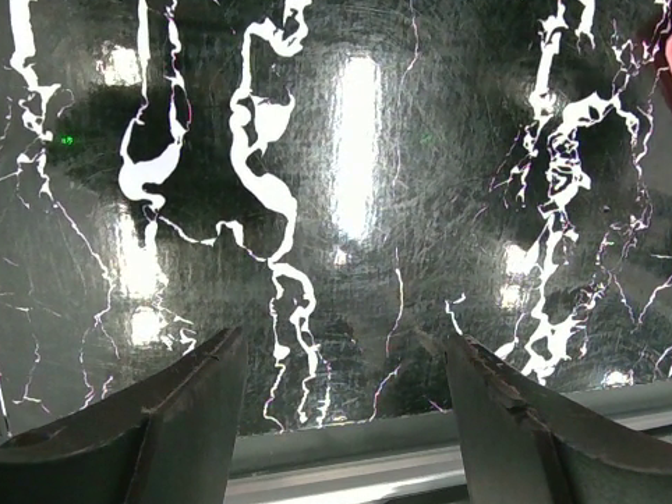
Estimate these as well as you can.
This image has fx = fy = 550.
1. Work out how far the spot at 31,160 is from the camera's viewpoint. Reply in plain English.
From where the picture was taken, the spot at 31,160 is about 18.7 cm away.
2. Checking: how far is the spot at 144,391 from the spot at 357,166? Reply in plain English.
Straight-line distance, the spot at 144,391 to the spot at 357,166: 14.0 cm.
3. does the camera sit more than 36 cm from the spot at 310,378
Nope.
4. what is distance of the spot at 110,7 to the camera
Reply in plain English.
In camera coordinates, the spot at 110,7 has a depth of 17.8 cm.
